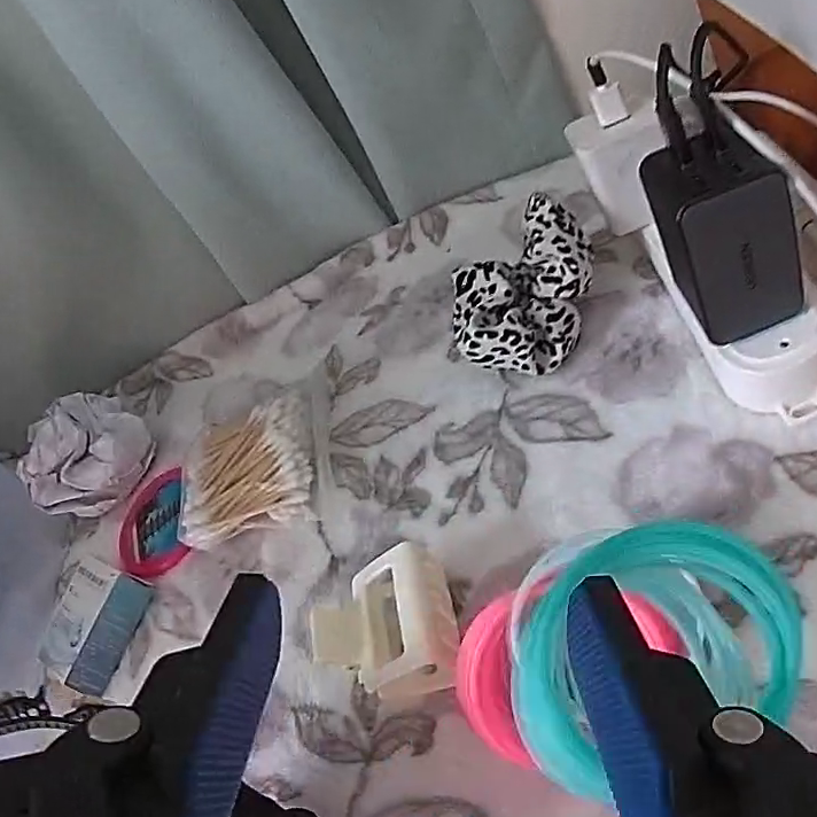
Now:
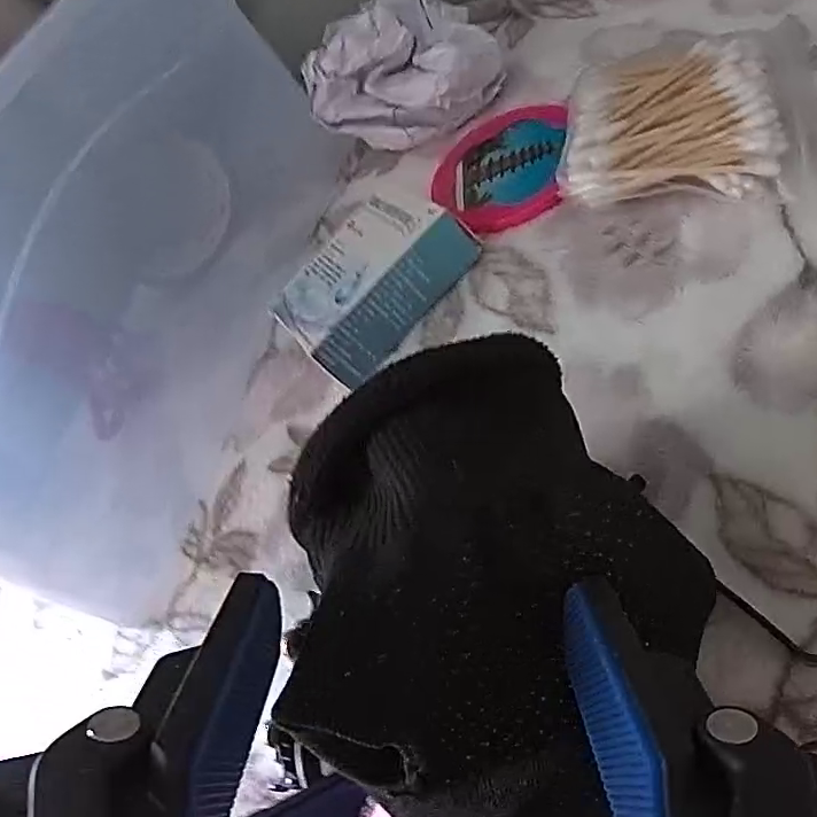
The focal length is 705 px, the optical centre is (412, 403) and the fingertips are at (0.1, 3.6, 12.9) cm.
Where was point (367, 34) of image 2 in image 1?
[53, 440]
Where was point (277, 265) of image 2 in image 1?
[41, 612]
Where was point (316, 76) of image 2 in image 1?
[26, 478]
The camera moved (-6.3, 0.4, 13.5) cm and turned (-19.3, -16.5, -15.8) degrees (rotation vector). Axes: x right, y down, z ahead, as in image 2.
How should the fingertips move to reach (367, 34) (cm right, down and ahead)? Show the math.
In image 1: (53, 440)
Lens distortion: too large to triangulate
Estimated depth ≈ 28.8 cm
Right of the camera ≈ -2.0 cm
Down from the camera ≈ -16.7 cm
Offset = (right, down, depth) − fingertips = (-2.0, -16.7, 28.8) − (0.1, 3.6, 12.9) = (-2.1, -20.3, 15.9) cm
Between the fingers? no
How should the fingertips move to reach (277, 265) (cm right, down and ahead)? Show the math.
In image 1: (41, 612)
Lens distortion: too large to triangulate
Estimated depth ≈ 30.9 cm
Right of the camera ≈ -6.1 cm
Down from the camera ≈ -6.2 cm
Offset = (right, down, depth) − fingertips = (-6.1, -6.2, 30.9) − (0.1, 3.6, 12.9) = (-6.2, -9.8, 18.0) cm
Between the fingers? no
